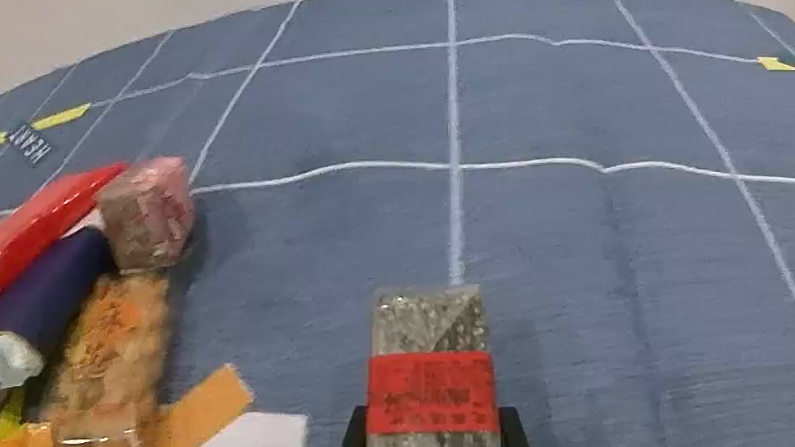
the red label near (444,388) long side (m) = 0.025
the white grid near (453,164) camera range (m) = 0.200
the red label near (444,388) depth from viewpoint (m) = 0.099
the blue checked cloth near (757,311) range from camera (m) = 0.143
